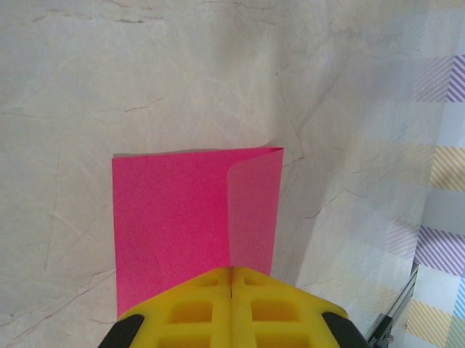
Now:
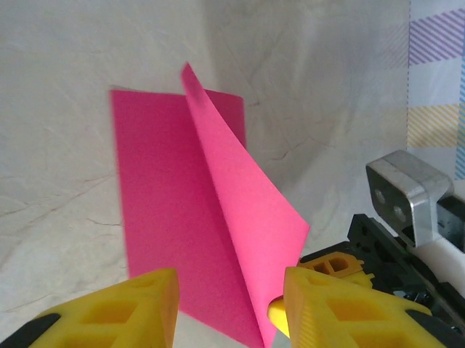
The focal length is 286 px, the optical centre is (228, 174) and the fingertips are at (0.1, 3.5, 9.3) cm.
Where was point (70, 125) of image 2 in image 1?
[84, 207]
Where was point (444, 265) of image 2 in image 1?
out of view
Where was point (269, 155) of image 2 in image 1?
[304, 214]
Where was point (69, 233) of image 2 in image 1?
[66, 342]
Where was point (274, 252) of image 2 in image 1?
out of view
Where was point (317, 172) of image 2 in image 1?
[345, 227]
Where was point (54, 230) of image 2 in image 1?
[48, 342]
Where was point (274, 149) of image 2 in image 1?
[309, 207]
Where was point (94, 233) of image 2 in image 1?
[96, 336]
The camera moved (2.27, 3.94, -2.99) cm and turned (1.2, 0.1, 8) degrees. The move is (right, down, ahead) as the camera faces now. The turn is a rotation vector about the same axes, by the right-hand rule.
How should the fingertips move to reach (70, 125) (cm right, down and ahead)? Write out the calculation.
Match in image 1: (84, 207)
Lens distortion: small
With the camera's turn undone = (84, 207) rotated by (-1.2, -0.1, -8) degrees = (89, 233)
Shift in y = 233 − 125 = 108 px
Pixels from centre = 233 − 174 = 59 px
Depth = (focal length × move down − pixels from centre × move ahead) ÷ shift = (286 × 3.94 − 59 × (-2.99)) ÷ 108 = (1126.84 − (-176.41)) ÷ 108 = 1303.25 ÷ 108 = 12.1 cm
Right of the camera = (x − centre x) × depth ÷ focal length = (70 − 228) × 12.1 ÷ 286 = -6.7 cm
Down from the camera = (y − centre y) × depth ÷ focal length = (125 − 174) × 12.1 ÷ 286 = -2.1 cm
Offset = (right, down, depth) − fingertips = (-6.7, -2.1, 12.1) − (0.1, 3.5, 9.3) = (-6.8, -5.6, 2.8) cm
Would closing now pinch that exact spot? no
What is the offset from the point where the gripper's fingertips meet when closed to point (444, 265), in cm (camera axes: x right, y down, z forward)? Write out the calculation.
Match in image 1: out of view, so can't triangulate
Depth by eye ≈ 16.7 cm
Right of the camera ≈ 12.8 cm
Down from the camera ≈ 5.4 cm
Offset = (right, down, depth) − fingertips = (12.8, 5.4, 16.7) − (0.1, 3.5, 9.3) = (12.7, 1.9, 7.4) cm
Would closing now pinch that exact spot? no
